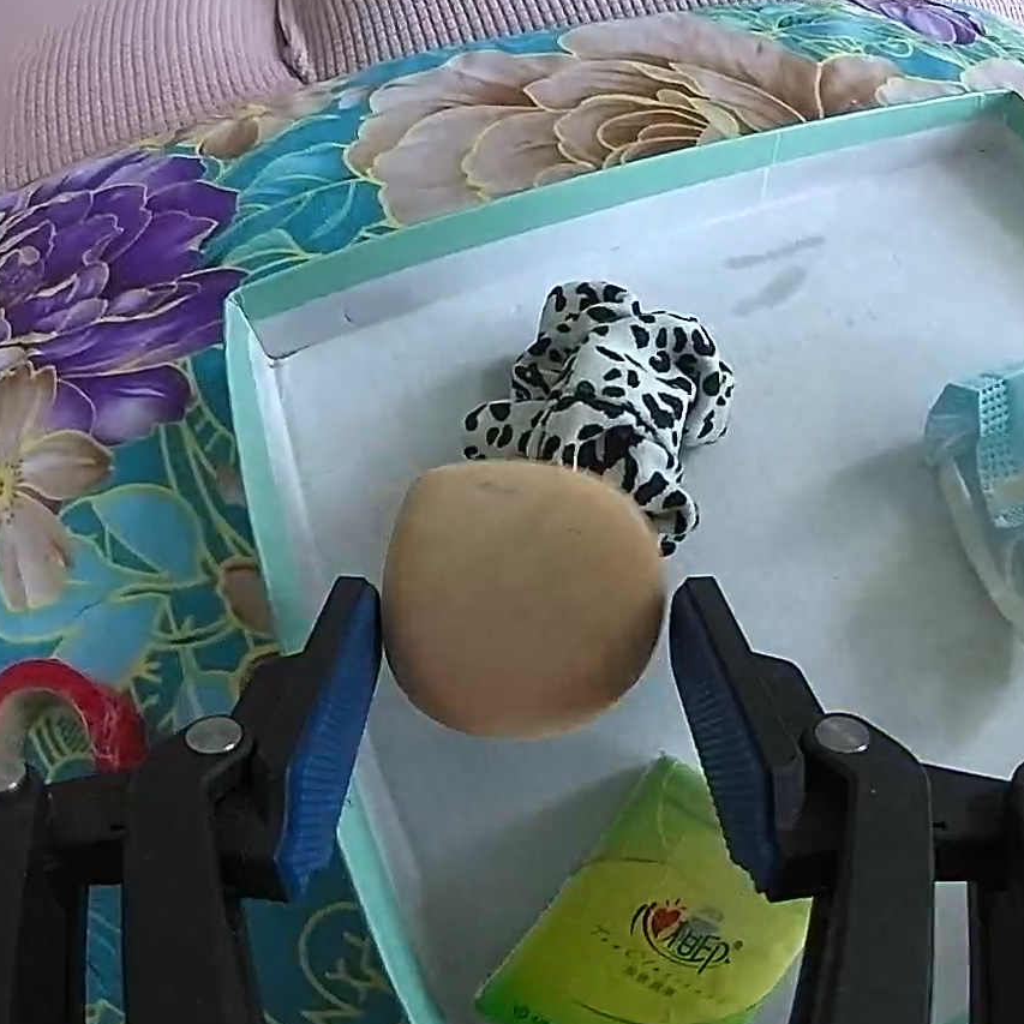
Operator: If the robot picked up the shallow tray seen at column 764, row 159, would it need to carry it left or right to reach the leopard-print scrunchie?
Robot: left
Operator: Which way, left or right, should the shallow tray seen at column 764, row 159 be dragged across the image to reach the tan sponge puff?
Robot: left
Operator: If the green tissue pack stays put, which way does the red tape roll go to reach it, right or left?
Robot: right
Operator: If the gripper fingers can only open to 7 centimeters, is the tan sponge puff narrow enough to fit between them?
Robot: yes
